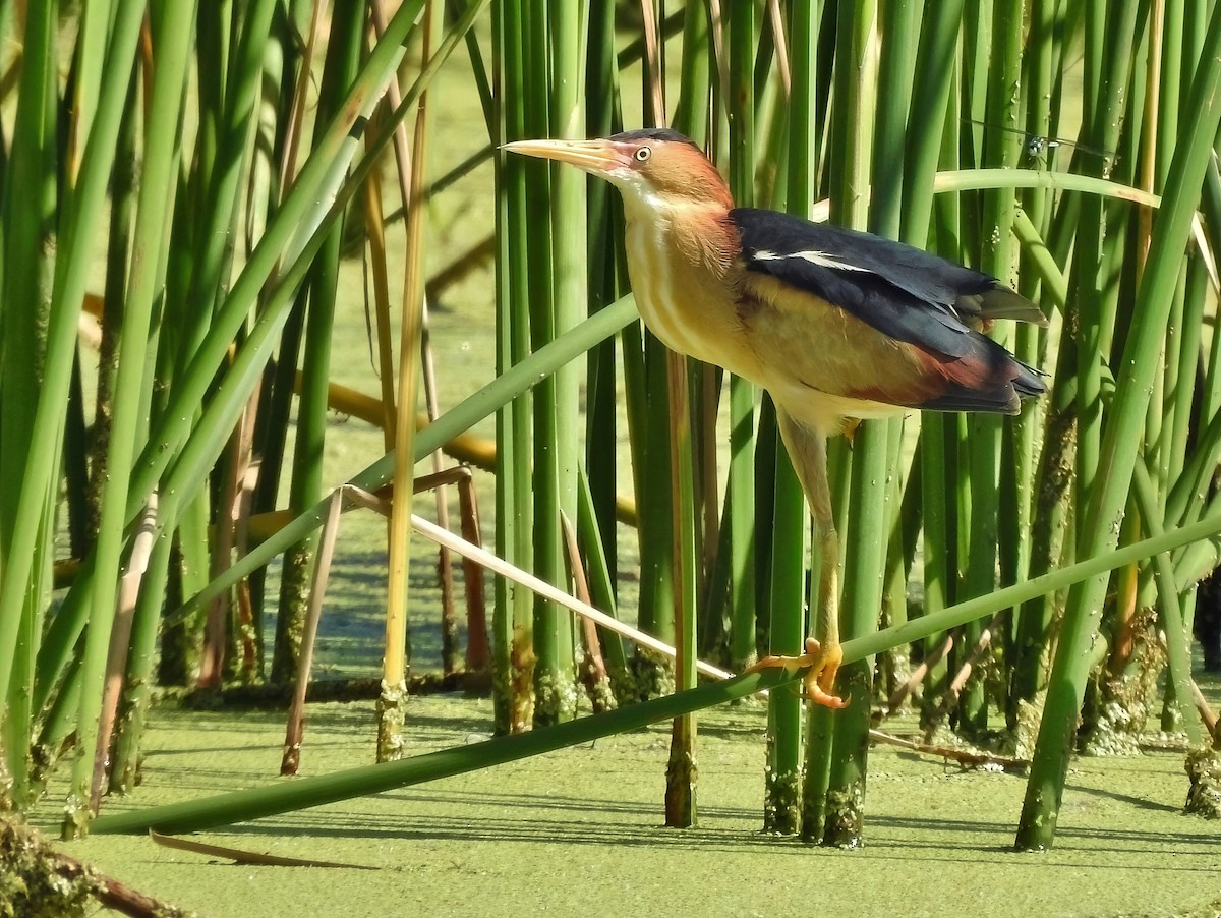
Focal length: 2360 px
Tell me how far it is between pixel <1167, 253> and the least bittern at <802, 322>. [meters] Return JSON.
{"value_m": 0.141}
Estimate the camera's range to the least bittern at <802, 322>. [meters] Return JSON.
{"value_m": 0.892}
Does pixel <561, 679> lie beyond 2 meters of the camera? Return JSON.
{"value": false}
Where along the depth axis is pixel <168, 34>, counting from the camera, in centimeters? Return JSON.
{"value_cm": 85.5}
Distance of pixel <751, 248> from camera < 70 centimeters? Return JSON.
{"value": false}
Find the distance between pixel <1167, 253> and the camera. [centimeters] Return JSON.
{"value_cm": 89.6}
